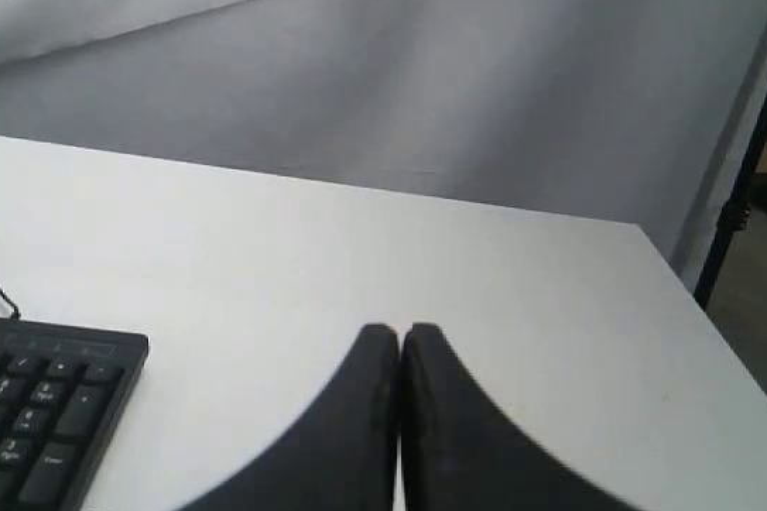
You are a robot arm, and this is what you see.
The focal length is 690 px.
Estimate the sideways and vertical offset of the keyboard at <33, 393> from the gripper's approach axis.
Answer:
left by 17.6 centimetres, then down by 13.2 centimetres
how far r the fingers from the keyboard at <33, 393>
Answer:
~29.6 centimetres
